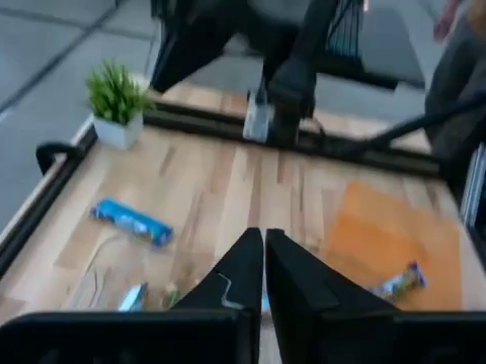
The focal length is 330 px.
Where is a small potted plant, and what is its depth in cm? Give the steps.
Location: (119, 97)
Edge pixels: (88, 79), (140, 131)
Apparent size = √((140 - 88)² + (131 - 79)²) = 74 px
Physical size ≈ 12.8 cm
Distance from the camera = focal length × physical size / apparent size = 330 × 12.8 / 74 = 57.1 cm
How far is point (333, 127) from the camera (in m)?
0.76
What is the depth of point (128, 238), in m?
0.50
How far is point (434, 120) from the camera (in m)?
0.58
